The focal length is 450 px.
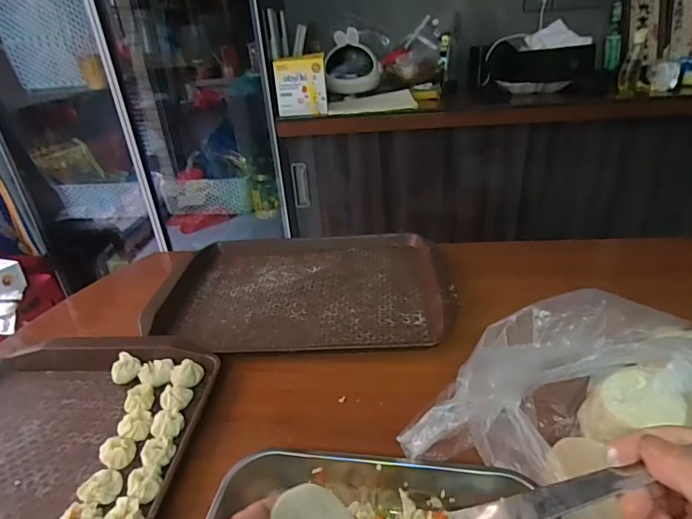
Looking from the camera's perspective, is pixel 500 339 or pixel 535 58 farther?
pixel 535 58

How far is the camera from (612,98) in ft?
4.398

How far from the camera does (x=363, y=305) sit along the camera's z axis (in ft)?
2.078

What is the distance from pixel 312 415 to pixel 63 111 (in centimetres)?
173.5

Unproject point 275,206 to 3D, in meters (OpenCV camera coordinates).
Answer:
(-0.239, -0.181, 1.535)

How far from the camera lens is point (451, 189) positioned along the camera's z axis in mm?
1436

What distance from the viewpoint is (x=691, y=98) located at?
1309mm

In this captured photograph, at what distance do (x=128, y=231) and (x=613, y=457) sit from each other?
7.366 ft

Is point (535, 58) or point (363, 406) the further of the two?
point (535, 58)

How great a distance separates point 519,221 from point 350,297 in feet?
3.370

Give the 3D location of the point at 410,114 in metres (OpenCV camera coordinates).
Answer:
(0.192, -0.429, 1.340)

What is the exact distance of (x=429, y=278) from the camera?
65.8cm

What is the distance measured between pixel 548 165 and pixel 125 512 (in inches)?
55.99

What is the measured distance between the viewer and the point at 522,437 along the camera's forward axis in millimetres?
396

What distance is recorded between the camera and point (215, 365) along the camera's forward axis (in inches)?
20.48

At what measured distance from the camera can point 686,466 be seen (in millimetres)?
237

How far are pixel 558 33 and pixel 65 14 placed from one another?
5.107 ft

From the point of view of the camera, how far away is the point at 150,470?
0.403 metres

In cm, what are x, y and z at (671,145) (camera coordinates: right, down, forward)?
(99.5, -34.8, 138.5)

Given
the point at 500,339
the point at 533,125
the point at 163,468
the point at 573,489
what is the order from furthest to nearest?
the point at 533,125 → the point at 500,339 → the point at 163,468 → the point at 573,489

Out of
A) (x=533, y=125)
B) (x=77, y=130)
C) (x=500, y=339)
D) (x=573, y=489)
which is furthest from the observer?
(x=77, y=130)

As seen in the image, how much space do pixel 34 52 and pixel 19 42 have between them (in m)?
0.048

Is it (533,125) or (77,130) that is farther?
(77,130)
